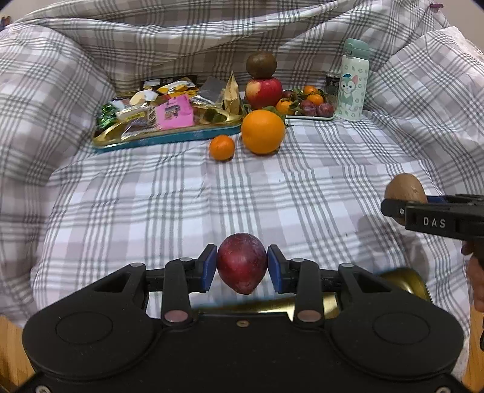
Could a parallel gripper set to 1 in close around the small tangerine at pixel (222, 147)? Nope
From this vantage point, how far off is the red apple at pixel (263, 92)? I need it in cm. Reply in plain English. Relative to the camera, the red apple at pixel (263, 92) sits at a depth of 40.3 cm.
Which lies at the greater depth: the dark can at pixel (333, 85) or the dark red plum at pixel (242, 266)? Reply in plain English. Of the two, the dark can at pixel (333, 85) and the dark red plum at pixel (242, 266), the farther is the dark can.
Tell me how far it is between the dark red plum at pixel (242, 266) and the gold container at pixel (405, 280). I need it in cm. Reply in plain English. As the crow flies, the dark red plum at pixel (242, 266) to the gold container at pixel (405, 280) is 22.9 cm.
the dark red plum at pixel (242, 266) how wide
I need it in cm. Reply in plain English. To fit around the dark red plum at pixel (242, 266), the fingers should spread 3.5 cm.
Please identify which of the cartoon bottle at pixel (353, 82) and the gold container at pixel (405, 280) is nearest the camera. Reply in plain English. Out of the cartoon bottle at pixel (353, 82) and the gold container at pixel (405, 280), closest to the camera is the gold container.
